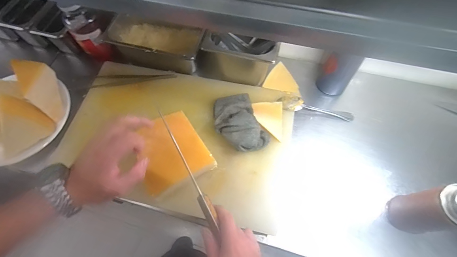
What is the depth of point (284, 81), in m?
0.67
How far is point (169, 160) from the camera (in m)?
0.46
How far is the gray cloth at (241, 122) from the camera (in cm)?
57.8
